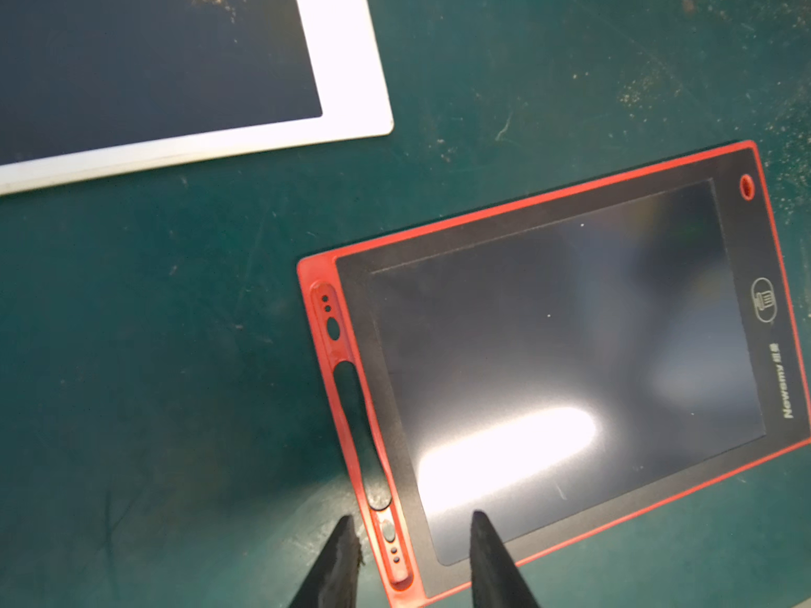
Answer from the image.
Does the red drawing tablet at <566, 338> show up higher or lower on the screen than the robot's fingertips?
Higher
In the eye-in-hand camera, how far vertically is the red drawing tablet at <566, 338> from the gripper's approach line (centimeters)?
Up: 0.9 centimetres
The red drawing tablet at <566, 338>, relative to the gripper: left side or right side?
Right
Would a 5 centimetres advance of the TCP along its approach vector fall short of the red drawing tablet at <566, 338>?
Yes
